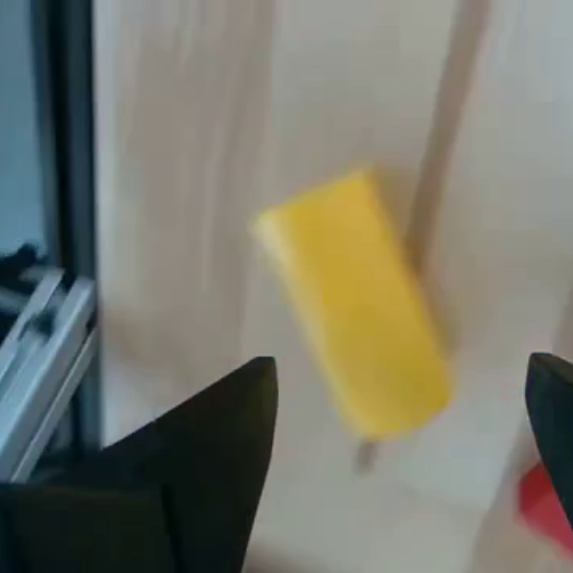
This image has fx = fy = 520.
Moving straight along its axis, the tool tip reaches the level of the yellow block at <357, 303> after 1 inch.
